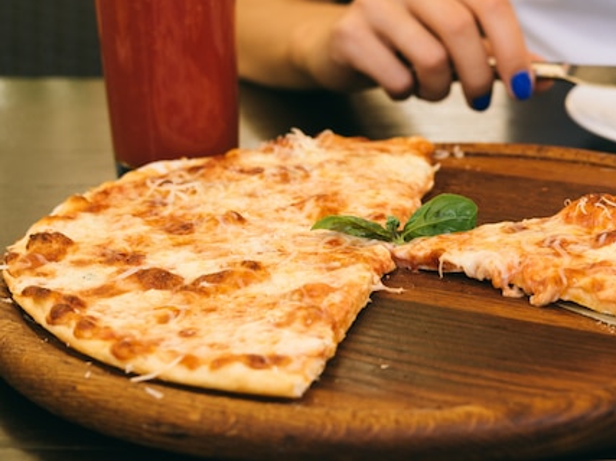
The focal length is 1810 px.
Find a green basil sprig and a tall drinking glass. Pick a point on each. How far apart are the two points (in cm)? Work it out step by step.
Green basil sprig: pixel (416, 225), depth ≈ 72.5 cm
Tall drinking glass: pixel (166, 23), depth ≈ 83.4 cm
Difference across the image ≈ 14.8 cm
Depth difference = 83.4 - 72.5 = 10.9 cm
Distance = √(difference across the image² + depth difference²) = √(14.8² + 10.9²) = 18.4 cm
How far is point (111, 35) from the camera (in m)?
0.841
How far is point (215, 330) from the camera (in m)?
0.638
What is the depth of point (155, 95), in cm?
84.2
